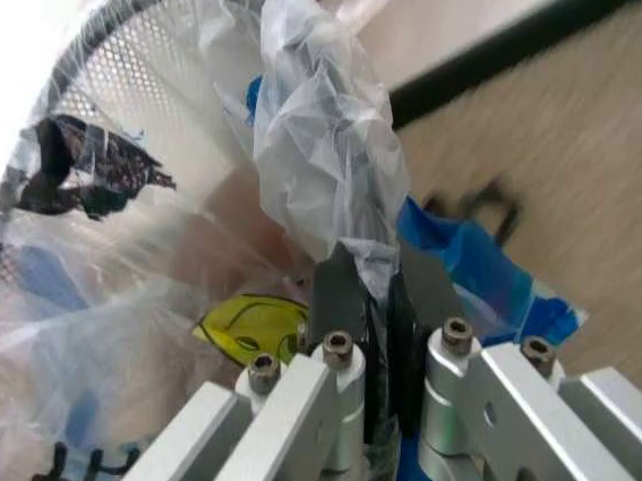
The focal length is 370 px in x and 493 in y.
Prompt: How far back from the lens is the surface at (x=129, y=13)? Roughly is fine. Answer in a sentence.
Response: From the viewpoint of this photo, the surface at (x=129, y=13) is 161 mm away.

Prompt: How far back from the lens is the surface at (x=632, y=369)? Roughly is fine. Answer in a sentence.
Response: From the viewpoint of this photo, the surface at (x=632, y=369) is 308 mm away.

Prompt: How far back from the lens is the surface at (x=573, y=42)? Roughly is fine. Answer in a sentence.
Response: From the viewpoint of this photo, the surface at (x=573, y=42) is 416 mm away.

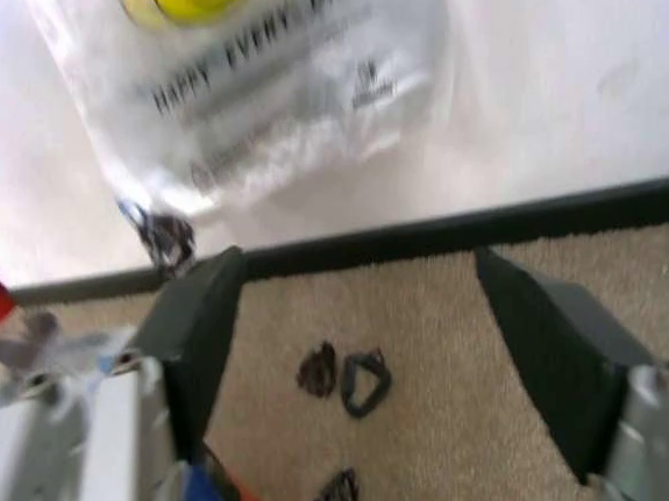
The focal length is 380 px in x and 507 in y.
Prompt: How far back from the lens is the surface at (x=349, y=302)? Roughly is fine. Answer in a sentence.
Response: From the viewpoint of this photo, the surface at (x=349, y=302) is 542 mm away.

Prompt: How far back from the lens is the surface at (x=256, y=43)? Roughly is fine. Answer in a sentence.
Response: From the viewpoint of this photo, the surface at (x=256, y=43) is 323 mm away.

Prompt: How far back from the lens is the surface at (x=441, y=135)? Roughly is fine. Answer in a sentence.
Response: From the viewpoint of this photo, the surface at (x=441, y=135) is 422 mm away.

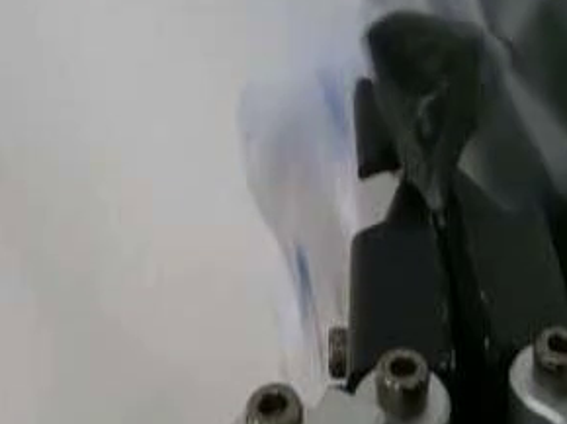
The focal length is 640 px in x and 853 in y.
Prompt: How far back from the lens is the surface at (x=218, y=313)? Roughly is fine. Answer in a sentence.
Response: From the viewpoint of this photo, the surface at (x=218, y=313) is 346 mm away.

Prompt: How far back from the lens is the surface at (x=237, y=333)? Roughly is fine. Answer in a sentence.
Response: From the viewpoint of this photo, the surface at (x=237, y=333) is 345 mm away.

Prompt: How far back from the lens is the surface at (x=10, y=385)? Roughly is fine. Answer in a sentence.
Response: From the viewpoint of this photo, the surface at (x=10, y=385) is 489 mm away.

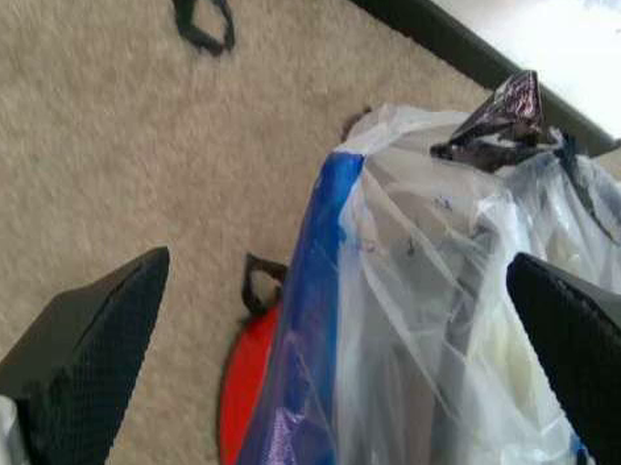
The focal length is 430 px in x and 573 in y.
Prompt: How far back from the lens is the surface at (x=261, y=202)? Roughly is fine. Answer in a sentence.
Response: From the viewpoint of this photo, the surface at (x=261, y=202) is 421 mm away.

Prompt: How far back from the lens is the surface at (x=360, y=65)? Roughly is fine. Answer in a sentence.
Response: From the viewpoint of this photo, the surface at (x=360, y=65) is 515 mm away.

Prompt: How far back from the lens is the surface at (x=518, y=61)? Roughly is fine. Answer in a sentence.
Response: From the viewpoint of this photo, the surface at (x=518, y=61) is 595 mm away.

